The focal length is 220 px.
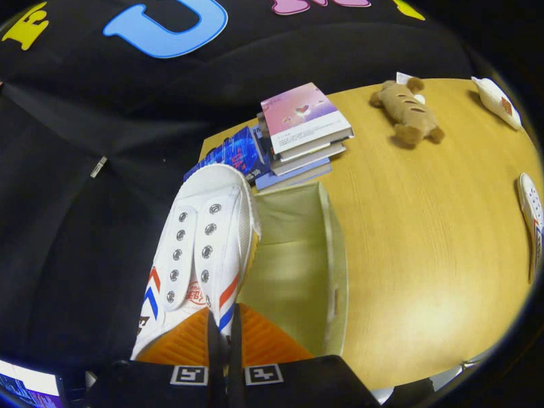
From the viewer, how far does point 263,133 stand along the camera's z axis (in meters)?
0.500

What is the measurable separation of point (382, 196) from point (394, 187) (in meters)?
0.034

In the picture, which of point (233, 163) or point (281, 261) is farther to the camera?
point (233, 163)

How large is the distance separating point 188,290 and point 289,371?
95 millimetres

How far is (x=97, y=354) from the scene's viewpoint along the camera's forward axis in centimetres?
42.3

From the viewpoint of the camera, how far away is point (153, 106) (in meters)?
0.626

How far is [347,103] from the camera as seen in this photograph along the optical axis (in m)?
0.560

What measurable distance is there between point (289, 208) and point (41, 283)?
0.796 m

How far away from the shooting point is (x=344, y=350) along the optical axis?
0.257 metres

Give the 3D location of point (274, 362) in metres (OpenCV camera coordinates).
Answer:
(0.005, 0.076, 0.072)

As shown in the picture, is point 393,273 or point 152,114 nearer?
point 393,273

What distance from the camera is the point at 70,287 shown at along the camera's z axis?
465mm

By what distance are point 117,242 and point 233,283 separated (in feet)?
2.625

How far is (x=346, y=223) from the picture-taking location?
38.4 centimetres

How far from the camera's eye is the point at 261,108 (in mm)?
691

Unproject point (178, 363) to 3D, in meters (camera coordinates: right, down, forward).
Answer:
(-0.034, 0.076, 0.063)

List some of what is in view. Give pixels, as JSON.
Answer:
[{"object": "open storage box", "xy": [329, 263]}]

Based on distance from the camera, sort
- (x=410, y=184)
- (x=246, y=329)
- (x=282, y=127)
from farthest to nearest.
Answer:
(x=282, y=127) → (x=410, y=184) → (x=246, y=329)
